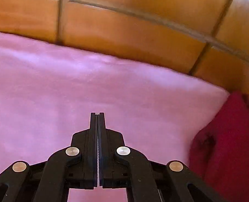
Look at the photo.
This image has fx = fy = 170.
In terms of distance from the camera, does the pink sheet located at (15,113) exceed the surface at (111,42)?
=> no
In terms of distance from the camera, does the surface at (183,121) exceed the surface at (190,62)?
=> no
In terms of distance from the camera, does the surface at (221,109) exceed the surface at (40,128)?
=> yes
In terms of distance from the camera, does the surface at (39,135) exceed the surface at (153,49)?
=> no
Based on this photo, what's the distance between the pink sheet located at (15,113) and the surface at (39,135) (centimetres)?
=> It's about 5.2 cm.
